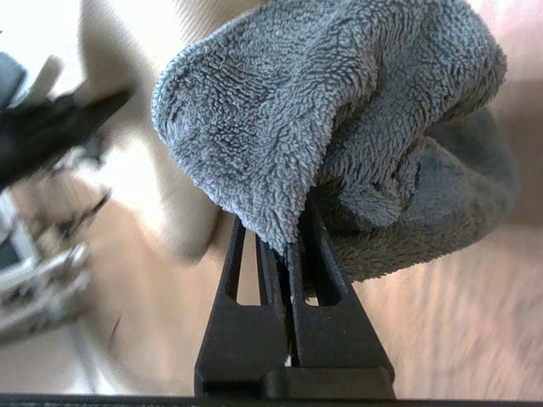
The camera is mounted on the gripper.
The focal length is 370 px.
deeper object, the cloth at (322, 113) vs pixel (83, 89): pixel (83, 89)
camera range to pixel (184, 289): 72cm
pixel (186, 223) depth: 46cm
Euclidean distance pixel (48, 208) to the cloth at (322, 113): 165cm
